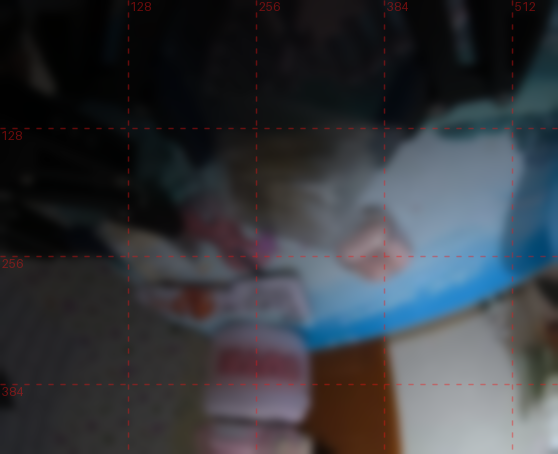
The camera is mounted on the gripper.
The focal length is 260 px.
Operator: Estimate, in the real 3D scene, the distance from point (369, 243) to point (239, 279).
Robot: 10.8 cm
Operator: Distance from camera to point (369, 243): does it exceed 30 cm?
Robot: No
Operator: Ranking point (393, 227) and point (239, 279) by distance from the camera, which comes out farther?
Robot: Point (239, 279)
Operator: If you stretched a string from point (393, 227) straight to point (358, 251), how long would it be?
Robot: 2.4 cm
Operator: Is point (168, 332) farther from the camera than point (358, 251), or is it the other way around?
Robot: Point (168, 332)
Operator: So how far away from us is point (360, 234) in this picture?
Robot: 13.4 cm
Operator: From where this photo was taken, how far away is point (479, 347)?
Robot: 102.1 cm
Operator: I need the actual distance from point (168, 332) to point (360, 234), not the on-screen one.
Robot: 128.8 cm
